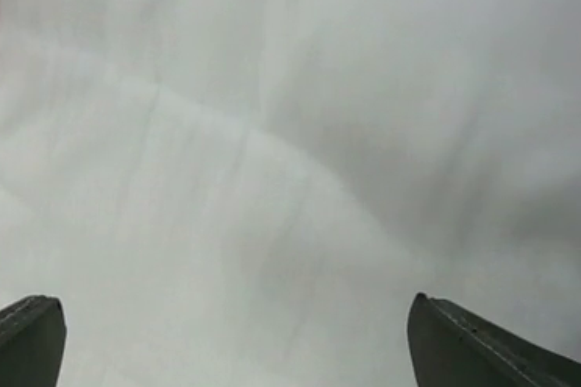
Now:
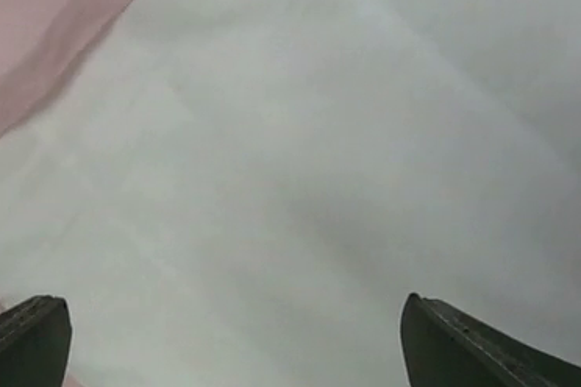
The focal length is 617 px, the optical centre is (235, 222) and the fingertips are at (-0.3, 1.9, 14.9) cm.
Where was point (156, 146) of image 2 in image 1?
[19, 236]
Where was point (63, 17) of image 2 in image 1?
out of view
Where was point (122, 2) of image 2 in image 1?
out of view
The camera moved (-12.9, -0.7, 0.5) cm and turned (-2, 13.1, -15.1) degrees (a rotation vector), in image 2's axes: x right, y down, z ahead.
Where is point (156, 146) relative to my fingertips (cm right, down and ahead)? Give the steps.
In image 1: (19, 236)
Lens distortion: small
Corrected for the turn = (19, 236) rotated by (2, -13.1, 15.1) degrees = (-148, 131)
Parallax in x = -148 − 156 = -304 px
Pixels from centre = -148 − 235 = -383 px
Depth = (focal length × move right − pixels from centre × move ahead) / parallax = (617 × (-12.9) − (-383) × 0.5) / (-304) = (-7959.3 − (-191.5)) / (-304) = -7767.8 / (-304) = 25.6 cm
Right of the camera = (x − centre x) × depth / focal length = (156 − 235) × 25.6 / 617 = -3.3 cm
Down from the camera = (y − centre y) × depth / focal length = (146 − 222) × 25.6 / 617 = -3.2 cm
From the fingertips = (right, down, depth) − fingertips = (-3.3, -3.2, 25.6) − (-0.3, 1.9, 14.9) = (-3.0, -5.1, 10.7) cm
Would the fingertips close on that exact spot? no
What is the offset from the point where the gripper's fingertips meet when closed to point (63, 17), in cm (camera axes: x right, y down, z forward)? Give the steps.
In image 1: out of view, so can't triangulate
Estimated depth ≈ 23.5 cm
Right of the camera = (x − centre x) × depth / focal length = (63 − 235) × 23.5 / 617 = -6.6 cm
Down from the camera = (y − centre y) × depth / focal length = (17 − 222) × 23.5 / 617 = -7.8 cm
From the fingertips = (right, down, depth) − fingertips = (-6.6, -7.8, 23.5) − (-0.3, 1.9, 14.9) = (-6.3, -9.7, 8.6) cm
Would the fingertips close on that exact spot? no
